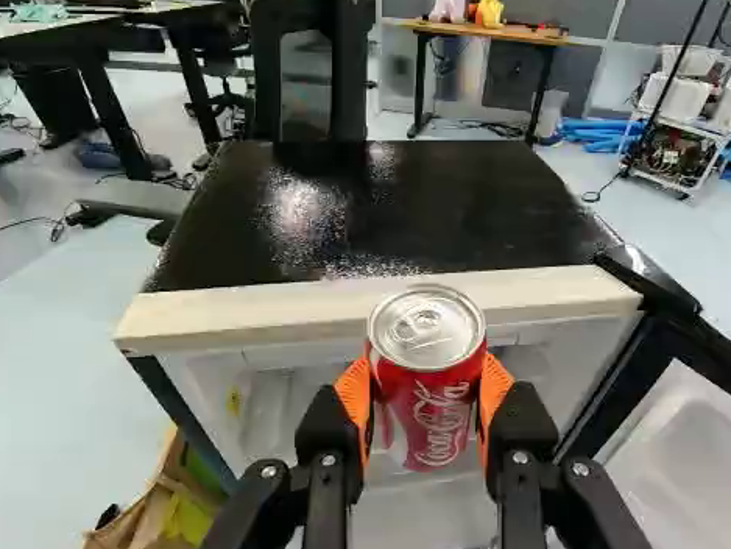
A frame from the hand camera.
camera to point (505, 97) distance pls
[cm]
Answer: approx. 297.3 centimeters
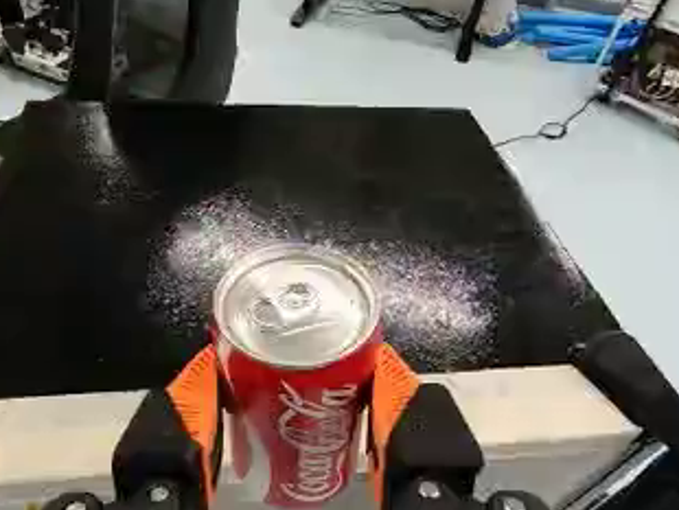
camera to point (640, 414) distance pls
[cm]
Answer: approx. 33.4 centimeters
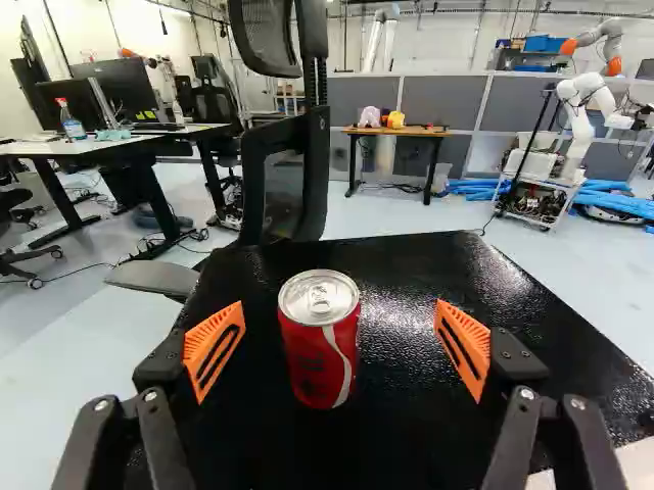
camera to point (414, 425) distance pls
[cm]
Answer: approx. 19.7 centimeters
